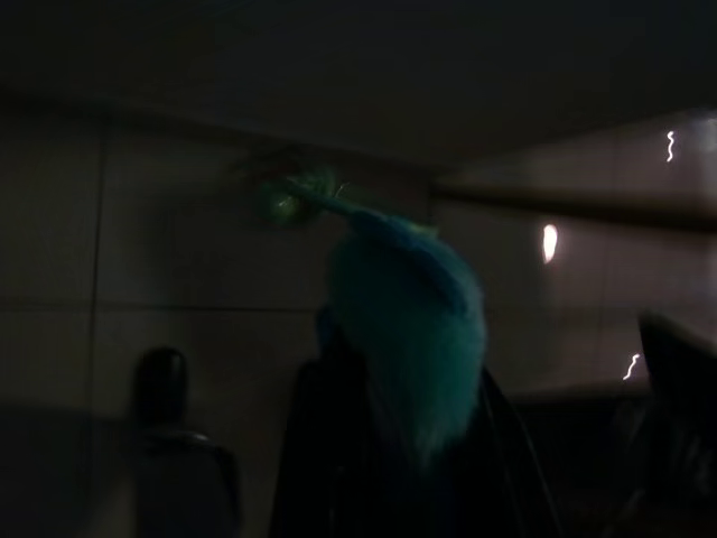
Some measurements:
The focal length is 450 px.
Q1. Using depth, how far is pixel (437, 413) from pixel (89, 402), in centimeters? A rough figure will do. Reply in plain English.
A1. Pixel (437, 413) and pixel (89, 402) are 72 centimeters apart.

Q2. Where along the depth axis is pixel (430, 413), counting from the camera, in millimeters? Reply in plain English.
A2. Along the camera's viewing axis, pixel (430, 413) is 67 millimeters out.

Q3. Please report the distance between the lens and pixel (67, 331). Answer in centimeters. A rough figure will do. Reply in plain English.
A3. In this image, the depth of pixel (67, 331) is roughly 63 centimeters.

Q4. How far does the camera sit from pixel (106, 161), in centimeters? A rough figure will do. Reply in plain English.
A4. In camera coordinates, pixel (106, 161) has a depth of 64 centimeters.

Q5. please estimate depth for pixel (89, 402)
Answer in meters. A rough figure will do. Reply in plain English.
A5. Pixel (89, 402) appears at a camera distance of 0.64 meters.

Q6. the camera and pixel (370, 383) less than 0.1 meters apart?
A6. yes

